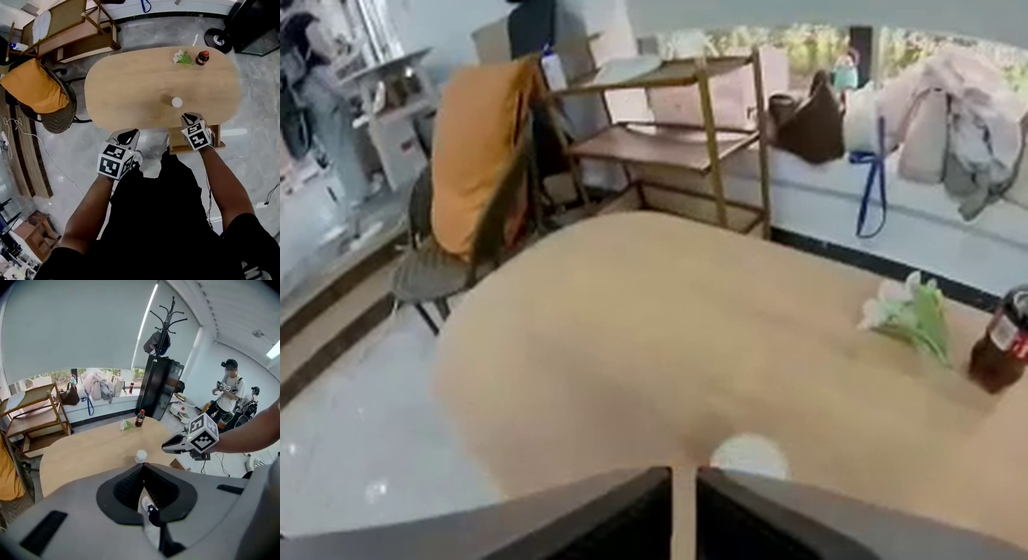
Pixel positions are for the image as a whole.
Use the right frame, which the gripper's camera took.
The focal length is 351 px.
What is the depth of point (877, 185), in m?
0.902
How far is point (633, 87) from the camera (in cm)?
77.2
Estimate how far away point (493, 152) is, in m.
0.723
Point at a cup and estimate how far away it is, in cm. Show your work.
Location: (743, 458)
Edge pixels: (716, 449), (786, 460)
Span in the image = sqrt((786 - 716)**2 + (460 - 449)**2) = 71 px
Actual span ~ 5.4 cm
Depth = focal length * actual span / span in the image = 351 * 5.4 / 71 = 26.7 cm
